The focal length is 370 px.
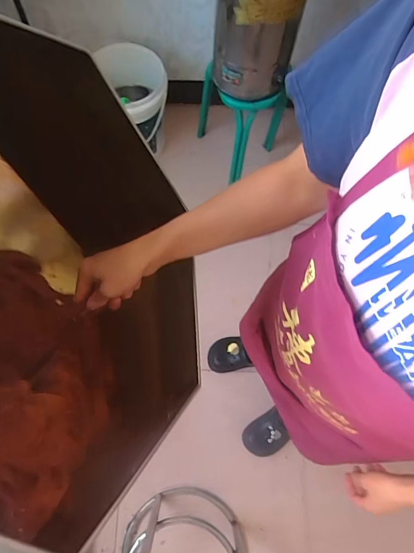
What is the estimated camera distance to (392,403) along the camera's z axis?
284 mm

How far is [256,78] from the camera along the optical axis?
3.533 ft

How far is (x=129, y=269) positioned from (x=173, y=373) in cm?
29.3

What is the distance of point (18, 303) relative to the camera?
563 millimetres

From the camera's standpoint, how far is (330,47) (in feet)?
1.093

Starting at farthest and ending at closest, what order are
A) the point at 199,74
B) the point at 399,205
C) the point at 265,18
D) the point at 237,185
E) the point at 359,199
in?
the point at 199,74, the point at 265,18, the point at 237,185, the point at 359,199, the point at 399,205

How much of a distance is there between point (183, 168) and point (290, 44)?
0.667 metres

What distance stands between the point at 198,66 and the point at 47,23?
56.0 cm

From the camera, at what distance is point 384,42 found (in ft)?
0.943

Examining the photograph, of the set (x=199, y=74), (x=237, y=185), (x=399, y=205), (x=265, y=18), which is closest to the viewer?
(x=399, y=205)

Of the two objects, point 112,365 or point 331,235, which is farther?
point 112,365

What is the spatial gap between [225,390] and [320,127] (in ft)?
3.410

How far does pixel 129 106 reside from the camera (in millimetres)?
1201

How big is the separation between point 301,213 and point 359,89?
16.4 centimetres

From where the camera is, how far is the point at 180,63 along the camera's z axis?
1387 millimetres

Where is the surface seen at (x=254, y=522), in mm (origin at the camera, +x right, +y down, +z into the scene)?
(140, 731, 1096)

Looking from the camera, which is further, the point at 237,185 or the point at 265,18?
the point at 265,18

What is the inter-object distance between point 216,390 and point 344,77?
3.536ft

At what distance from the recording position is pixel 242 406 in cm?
124.3

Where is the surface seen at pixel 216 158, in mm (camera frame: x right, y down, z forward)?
(39, -520, 1641)

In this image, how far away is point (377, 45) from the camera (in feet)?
0.969

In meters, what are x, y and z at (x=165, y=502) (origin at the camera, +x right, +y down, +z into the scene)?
(-0.126, 0.676, 1.088)

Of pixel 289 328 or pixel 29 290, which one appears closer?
pixel 289 328
